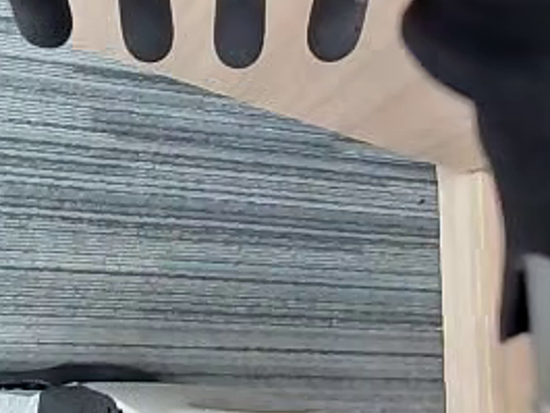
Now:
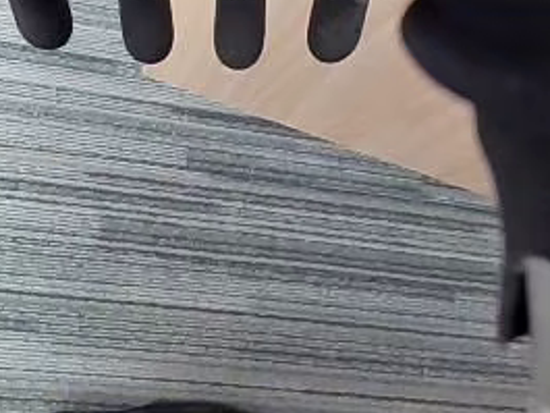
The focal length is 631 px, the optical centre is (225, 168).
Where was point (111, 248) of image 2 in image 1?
[13, 213]
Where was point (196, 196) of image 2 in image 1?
[101, 158]
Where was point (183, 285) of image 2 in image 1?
[90, 248]
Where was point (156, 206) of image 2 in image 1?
[60, 169]
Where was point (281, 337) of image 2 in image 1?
[191, 296]
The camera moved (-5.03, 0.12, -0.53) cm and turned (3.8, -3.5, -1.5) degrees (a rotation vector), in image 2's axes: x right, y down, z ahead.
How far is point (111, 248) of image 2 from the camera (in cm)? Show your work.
Match in image 1: (13, 213)
Lens distortion: small
With the camera's turn undone = (13, 213) rotated by (-3.8, 3.5, 1.5) degrees = (52, 249)
Shift in x = 52 - 111 = -59 px
Pixels from centre = 52 - 225 = -173 px
Depth = (focal length * move right - pixels from centre * move ahead) / shift = (631 * (-5.03) - (-173) * (-0.53)) / (-59) = (-3173.93 - 91.69) / (-59) = -3265.62 / (-59) = 55.3 cm
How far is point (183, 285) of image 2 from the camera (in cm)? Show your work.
Match in image 1: (90, 248)
Lens distortion: small
With the camera's turn undone = (90, 248) rotated by (-3.8, 3.5, 1.5) degrees = (126, 287)
Shift in x = 126 - 183 = -57 px
Pixels from centre = 126 - 225 = -99 px
Depth = (focal length * move right - pixels from centre * move ahead) / shift = (631 * (-5.03) - (-99) * (-0.53)) / (-57) = (-3173.93 - 52.47) / (-57) = -3226.4 / (-57) = 56.6 cm
